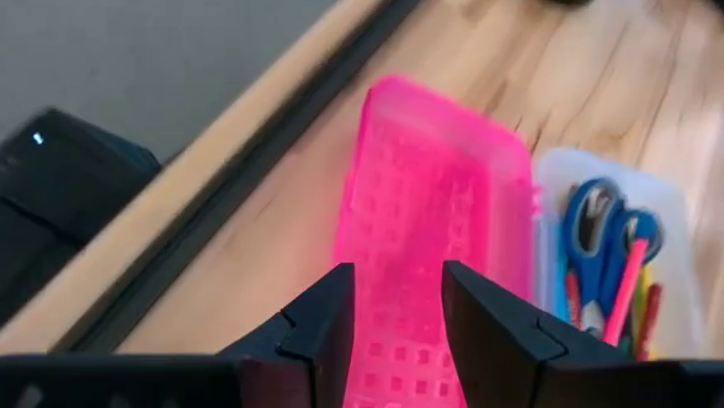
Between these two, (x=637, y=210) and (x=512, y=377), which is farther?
(x=637, y=210)

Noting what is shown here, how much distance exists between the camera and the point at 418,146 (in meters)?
0.283

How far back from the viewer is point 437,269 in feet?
0.859

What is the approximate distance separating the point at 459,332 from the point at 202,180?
175 mm

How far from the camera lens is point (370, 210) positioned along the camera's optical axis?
257 millimetres

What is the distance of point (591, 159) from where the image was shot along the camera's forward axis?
29.3 centimetres

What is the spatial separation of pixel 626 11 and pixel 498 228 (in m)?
0.325

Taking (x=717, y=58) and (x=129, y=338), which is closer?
(x=129, y=338)

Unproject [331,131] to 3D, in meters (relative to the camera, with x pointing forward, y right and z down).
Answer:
(0.271, -0.020, -0.049)

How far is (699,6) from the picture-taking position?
0.480 m

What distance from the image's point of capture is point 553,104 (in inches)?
13.73

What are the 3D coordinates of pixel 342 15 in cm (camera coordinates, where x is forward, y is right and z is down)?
(29.3, -1.4, -13.8)

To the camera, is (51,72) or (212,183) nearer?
(212,183)

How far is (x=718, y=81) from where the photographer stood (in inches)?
17.58

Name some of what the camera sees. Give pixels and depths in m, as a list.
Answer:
- blue-handled scissors (602,227): 0.290 m

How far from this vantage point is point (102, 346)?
0.624 ft

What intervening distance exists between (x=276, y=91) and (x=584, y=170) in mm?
233

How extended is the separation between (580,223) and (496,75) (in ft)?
0.456
